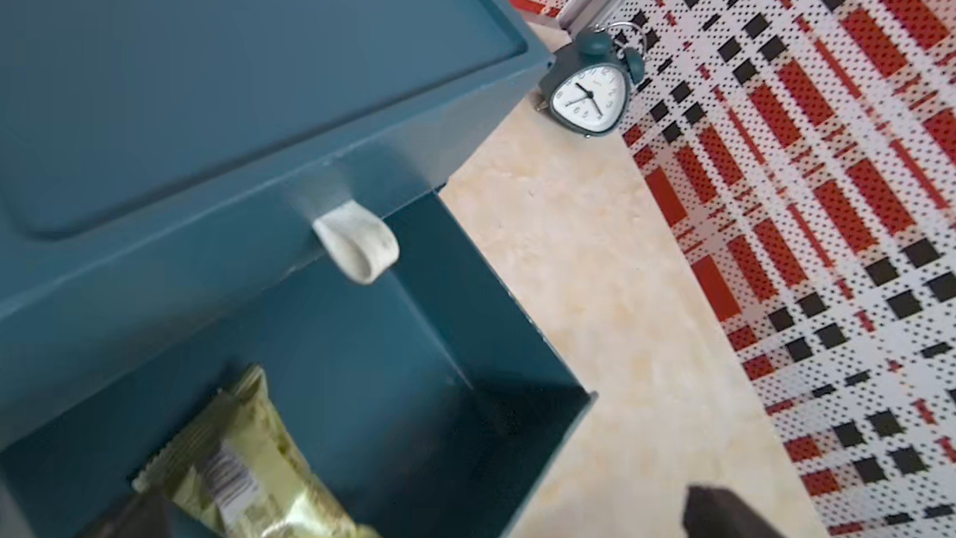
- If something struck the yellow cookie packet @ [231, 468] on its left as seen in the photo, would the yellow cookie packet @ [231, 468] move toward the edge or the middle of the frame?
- the middle
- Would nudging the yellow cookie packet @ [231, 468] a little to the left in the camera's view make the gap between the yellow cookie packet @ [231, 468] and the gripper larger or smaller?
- larger
